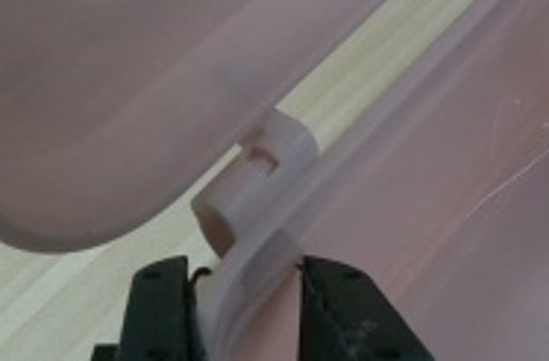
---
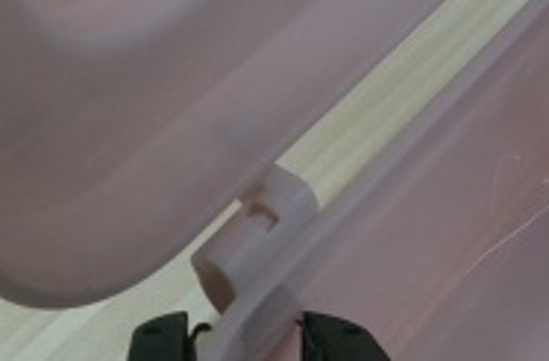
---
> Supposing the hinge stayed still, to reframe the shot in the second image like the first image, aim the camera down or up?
down
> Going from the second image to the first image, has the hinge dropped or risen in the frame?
risen
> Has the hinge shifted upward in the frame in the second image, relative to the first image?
no
